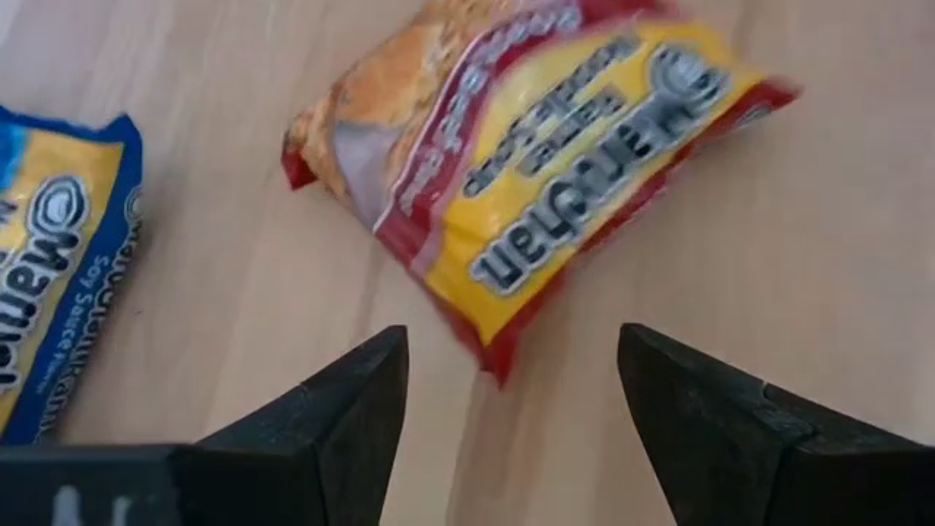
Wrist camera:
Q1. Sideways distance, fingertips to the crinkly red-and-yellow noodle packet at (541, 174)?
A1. 1 cm to the right

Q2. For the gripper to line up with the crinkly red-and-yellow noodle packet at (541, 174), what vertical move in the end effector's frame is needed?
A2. 3 cm up

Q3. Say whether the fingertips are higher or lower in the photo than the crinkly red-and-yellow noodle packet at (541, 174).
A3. lower

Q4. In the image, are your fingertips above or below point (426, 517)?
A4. above

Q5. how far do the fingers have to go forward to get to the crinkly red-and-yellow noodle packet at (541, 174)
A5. 4 cm

